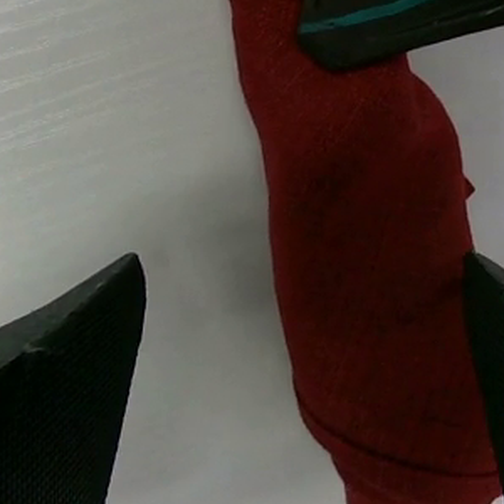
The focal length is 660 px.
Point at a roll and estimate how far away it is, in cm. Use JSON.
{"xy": [362, 209], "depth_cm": 15.0}
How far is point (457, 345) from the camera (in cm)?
15.7
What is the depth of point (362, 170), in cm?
14.8
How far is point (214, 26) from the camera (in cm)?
16.6
